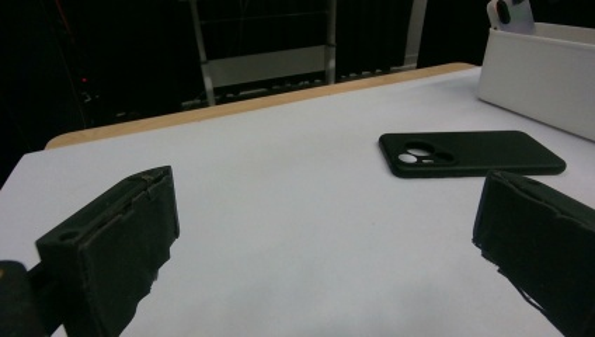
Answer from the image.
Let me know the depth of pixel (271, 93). 2.28 metres.
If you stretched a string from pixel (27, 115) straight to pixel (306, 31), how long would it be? 1.50 metres.
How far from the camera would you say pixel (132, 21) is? 1.43 metres.
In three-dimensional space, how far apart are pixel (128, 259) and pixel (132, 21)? 1.71 metres.
